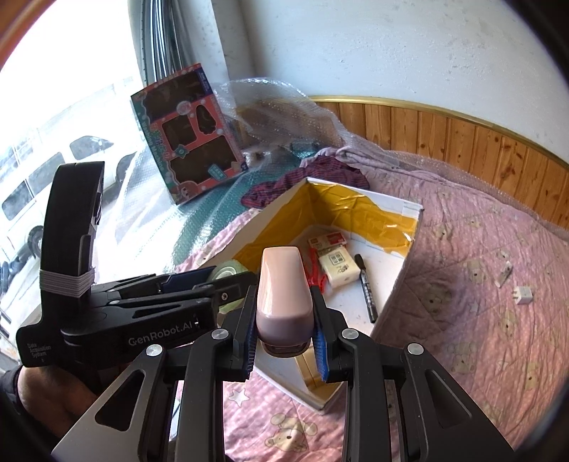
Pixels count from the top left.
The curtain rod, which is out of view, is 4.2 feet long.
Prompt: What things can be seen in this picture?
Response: A black gripper, a shiny pink object, an open box of small items, a red and dark carton, clear plastic sheeting, a floral cover, wood panelling and a hand

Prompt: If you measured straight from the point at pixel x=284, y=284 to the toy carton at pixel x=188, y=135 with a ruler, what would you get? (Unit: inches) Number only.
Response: 29.7

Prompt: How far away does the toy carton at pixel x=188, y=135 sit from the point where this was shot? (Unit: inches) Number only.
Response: 26.0

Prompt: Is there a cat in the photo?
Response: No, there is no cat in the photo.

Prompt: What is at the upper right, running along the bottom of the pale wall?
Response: It is wooden panelling made of vertical boards.

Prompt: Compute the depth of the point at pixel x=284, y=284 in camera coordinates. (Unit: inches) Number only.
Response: 3.7

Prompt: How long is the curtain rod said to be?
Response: 4.2 feet

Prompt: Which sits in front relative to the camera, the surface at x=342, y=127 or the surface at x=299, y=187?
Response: surface at x=299, y=187

